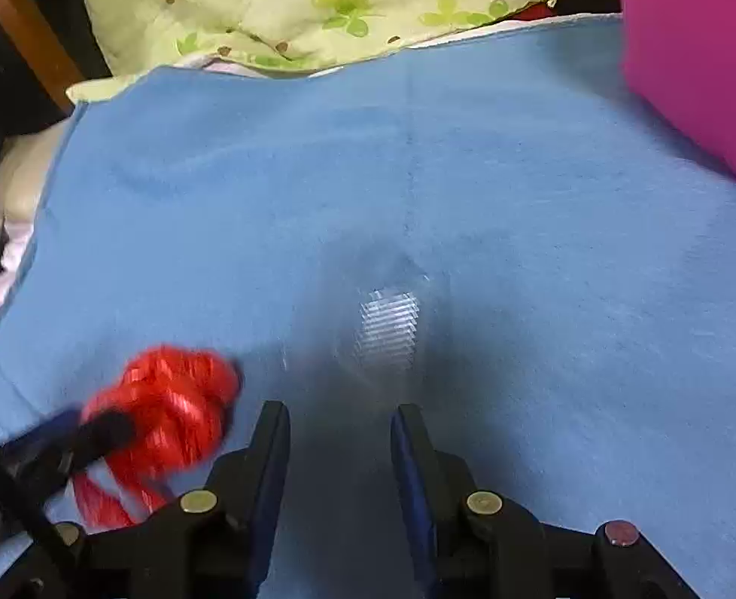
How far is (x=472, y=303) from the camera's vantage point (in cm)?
22.6

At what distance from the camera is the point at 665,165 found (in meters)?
0.24

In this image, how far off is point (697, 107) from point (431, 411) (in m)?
0.25

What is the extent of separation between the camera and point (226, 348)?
0.27m

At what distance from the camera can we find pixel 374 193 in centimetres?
31.1

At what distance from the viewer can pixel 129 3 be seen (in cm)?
70.4

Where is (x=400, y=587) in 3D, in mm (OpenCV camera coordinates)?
(14, 110, 152)

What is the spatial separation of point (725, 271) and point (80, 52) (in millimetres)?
1097

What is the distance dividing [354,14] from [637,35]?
450mm

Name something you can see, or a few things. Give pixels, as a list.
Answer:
- clear plastic wrapper (387, 326)

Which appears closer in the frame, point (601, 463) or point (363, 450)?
point (601, 463)

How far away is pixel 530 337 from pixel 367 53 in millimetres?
493

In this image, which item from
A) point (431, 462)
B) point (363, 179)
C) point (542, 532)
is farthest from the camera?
point (363, 179)

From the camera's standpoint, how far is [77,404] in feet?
0.94

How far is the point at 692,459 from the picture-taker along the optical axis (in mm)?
145

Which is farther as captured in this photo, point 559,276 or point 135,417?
point 559,276

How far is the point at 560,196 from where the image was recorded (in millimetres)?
252

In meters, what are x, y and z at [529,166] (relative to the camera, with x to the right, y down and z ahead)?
(0.105, -0.085, 0.278)
